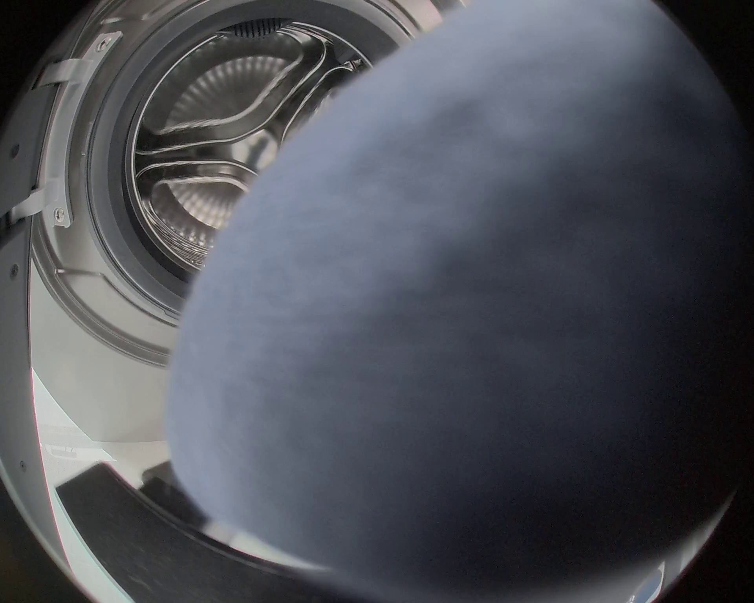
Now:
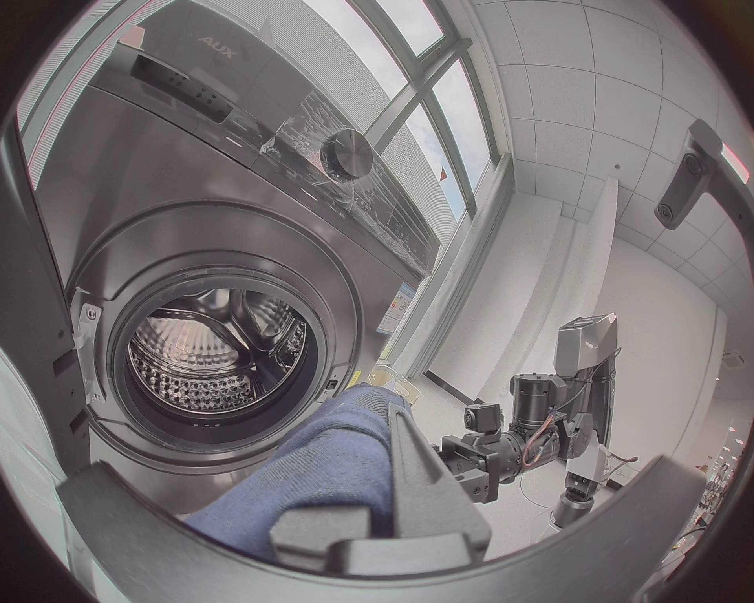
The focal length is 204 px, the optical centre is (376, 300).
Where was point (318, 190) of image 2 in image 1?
out of view
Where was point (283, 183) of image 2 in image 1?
out of view
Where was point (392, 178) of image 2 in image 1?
out of view
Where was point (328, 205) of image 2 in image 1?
out of view
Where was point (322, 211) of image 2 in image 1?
out of view
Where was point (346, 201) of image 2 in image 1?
out of view
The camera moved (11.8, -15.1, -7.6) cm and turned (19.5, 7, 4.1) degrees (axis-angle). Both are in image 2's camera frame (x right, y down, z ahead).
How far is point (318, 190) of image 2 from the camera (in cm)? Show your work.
Match in image 1: out of view, so can't triangulate
Depth by eye ≈ 20.6 cm
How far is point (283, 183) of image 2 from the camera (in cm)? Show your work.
Match in image 1: out of view, so can't triangulate
Depth by eye ≈ 17.9 cm
